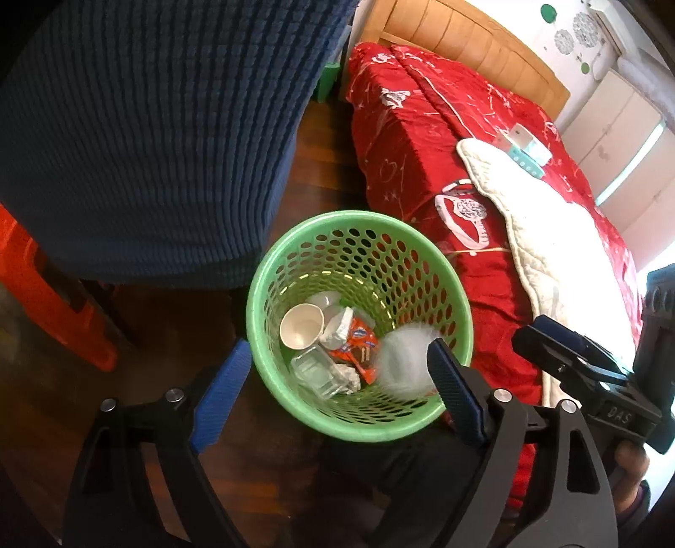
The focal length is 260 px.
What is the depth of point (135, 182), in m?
0.137
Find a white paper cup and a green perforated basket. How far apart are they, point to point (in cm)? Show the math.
White paper cup: at (301, 328), depth ~ 40.2 cm
Green perforated basket: at (385, 269), depth ~ 41.2 cm
Difference in the image plane ~ 16.3 cm
Depth difference = 41.2 - 40.2 = 1.0 cm
Total distance = sqrt(difference in the image plane**2 + depth difference**2) = sqrt(16.3**2 + 1.0**2) = 16.3 cm
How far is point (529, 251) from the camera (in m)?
0.321
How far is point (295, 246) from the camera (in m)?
0.300
